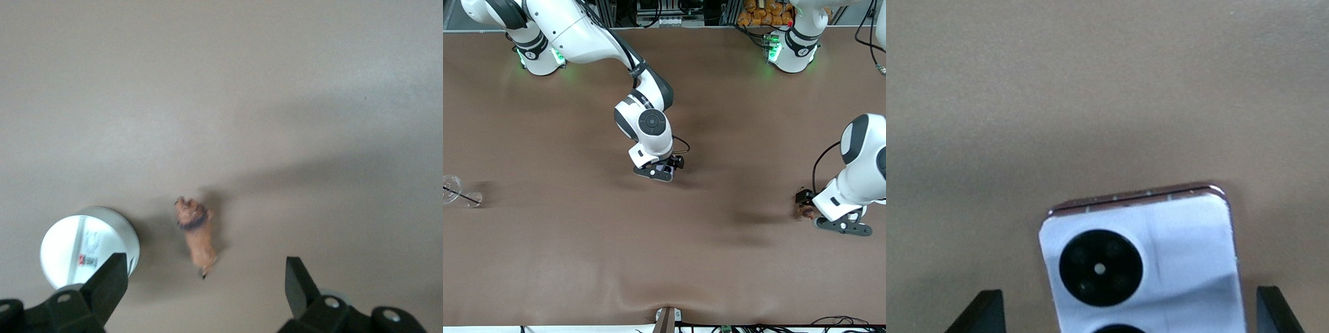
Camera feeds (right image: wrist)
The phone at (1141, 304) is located 0.5 centimeters from the end effector's fingertips.
